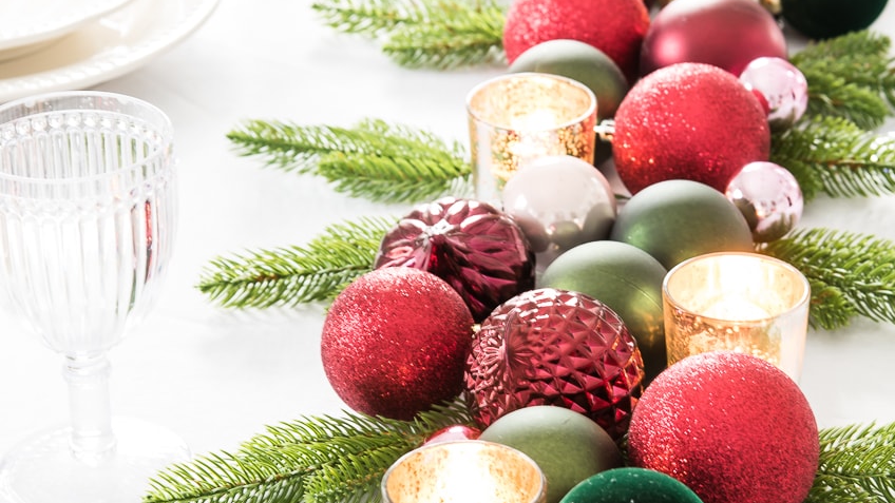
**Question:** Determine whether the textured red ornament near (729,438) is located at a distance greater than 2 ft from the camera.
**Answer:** yes

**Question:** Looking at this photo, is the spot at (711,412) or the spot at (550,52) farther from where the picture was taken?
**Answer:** the spot at (550,52)

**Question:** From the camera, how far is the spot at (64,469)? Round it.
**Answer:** 4 ft

